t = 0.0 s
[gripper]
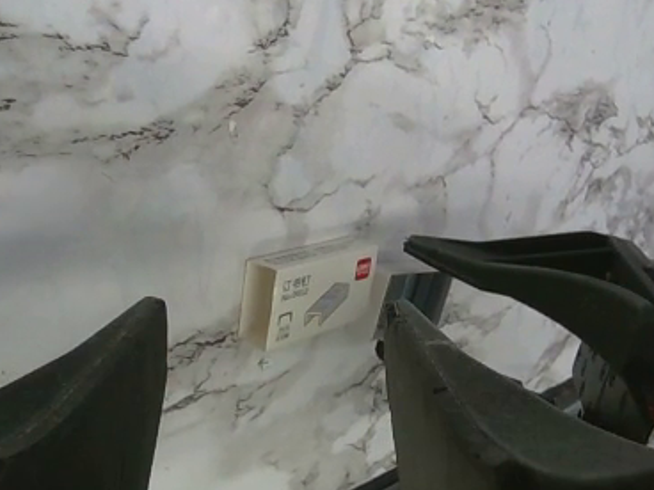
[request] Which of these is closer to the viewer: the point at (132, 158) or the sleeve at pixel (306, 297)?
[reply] The point at (132, 158).
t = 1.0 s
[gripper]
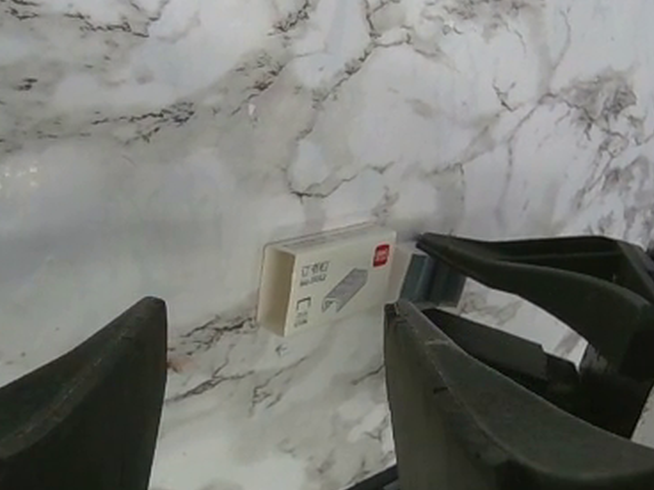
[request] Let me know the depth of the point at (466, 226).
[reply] 0.335 m.
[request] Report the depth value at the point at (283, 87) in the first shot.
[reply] 0.223 m.
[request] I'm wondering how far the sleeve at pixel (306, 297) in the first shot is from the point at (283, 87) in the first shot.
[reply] 0.072 m.
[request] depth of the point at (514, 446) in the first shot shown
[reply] 0.073 m.
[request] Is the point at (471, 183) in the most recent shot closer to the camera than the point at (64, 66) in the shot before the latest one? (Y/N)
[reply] N.
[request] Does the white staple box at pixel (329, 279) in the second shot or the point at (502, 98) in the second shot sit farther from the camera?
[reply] The point at (502, 98) in the second shot.
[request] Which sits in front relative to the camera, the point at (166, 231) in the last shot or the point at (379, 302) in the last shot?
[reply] The point at (166, 231) in the last shot.
